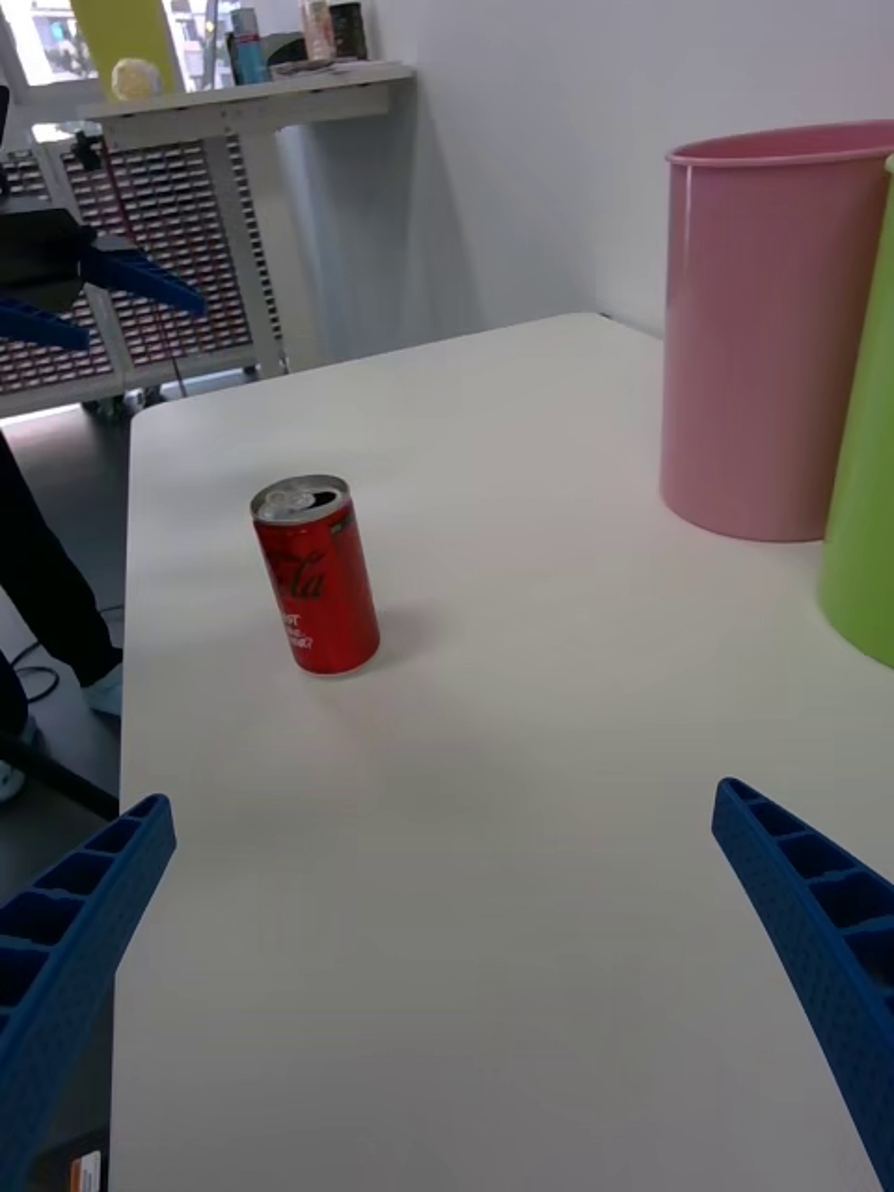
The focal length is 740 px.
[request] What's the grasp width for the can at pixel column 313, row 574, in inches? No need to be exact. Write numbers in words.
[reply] Two inches
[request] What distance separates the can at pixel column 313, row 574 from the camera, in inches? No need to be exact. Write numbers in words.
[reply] Fifteen inches
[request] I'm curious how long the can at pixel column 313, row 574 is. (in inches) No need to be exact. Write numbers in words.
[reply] Four inches
